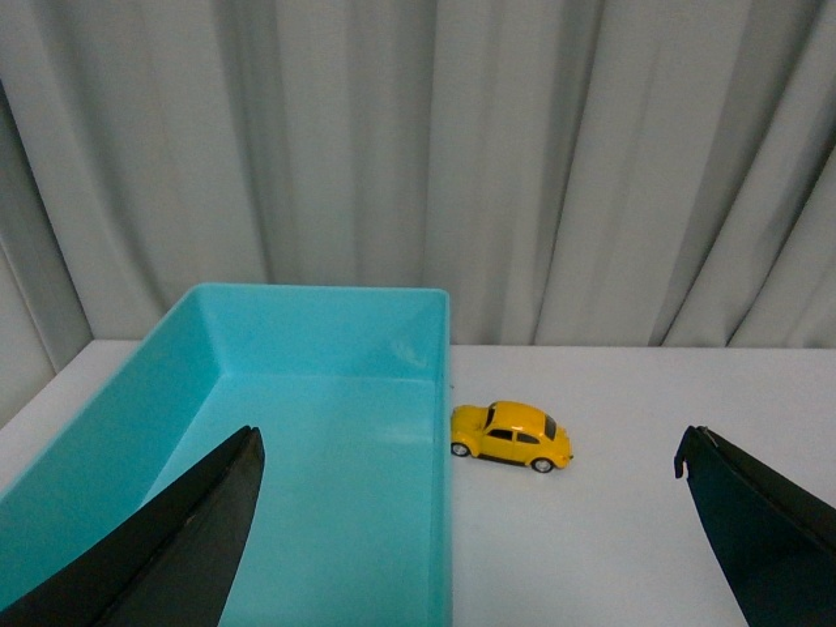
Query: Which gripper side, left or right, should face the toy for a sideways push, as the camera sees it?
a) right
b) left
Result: a
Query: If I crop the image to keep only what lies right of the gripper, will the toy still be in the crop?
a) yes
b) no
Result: a
